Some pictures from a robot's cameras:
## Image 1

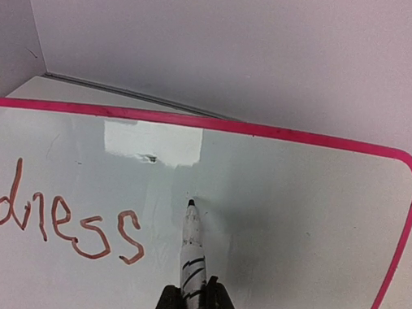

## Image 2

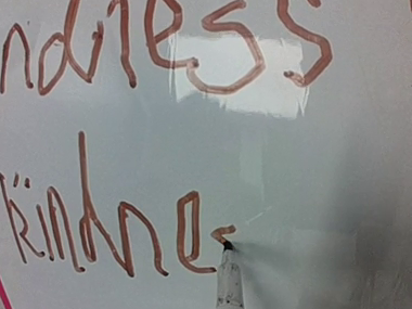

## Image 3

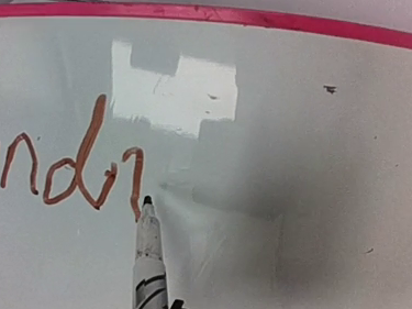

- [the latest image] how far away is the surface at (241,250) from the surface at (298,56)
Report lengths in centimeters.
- 8.0 cm
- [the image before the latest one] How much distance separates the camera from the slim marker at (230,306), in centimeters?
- 10.4 cm
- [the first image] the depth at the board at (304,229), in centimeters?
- 14.4 cm
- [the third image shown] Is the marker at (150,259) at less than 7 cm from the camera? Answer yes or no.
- no
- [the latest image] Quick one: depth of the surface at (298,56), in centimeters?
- 13.1 cm
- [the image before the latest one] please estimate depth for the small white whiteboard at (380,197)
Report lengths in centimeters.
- 11.3 cm
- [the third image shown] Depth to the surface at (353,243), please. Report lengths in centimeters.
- 14.8 cm
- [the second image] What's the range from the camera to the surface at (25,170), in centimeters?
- 16.1 cm
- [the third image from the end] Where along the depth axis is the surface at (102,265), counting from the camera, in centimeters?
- 15.5 cm
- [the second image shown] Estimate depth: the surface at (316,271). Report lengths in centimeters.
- 12.8 cm
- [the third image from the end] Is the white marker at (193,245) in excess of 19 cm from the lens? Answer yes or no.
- no
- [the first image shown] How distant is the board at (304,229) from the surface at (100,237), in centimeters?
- 11.7 cm
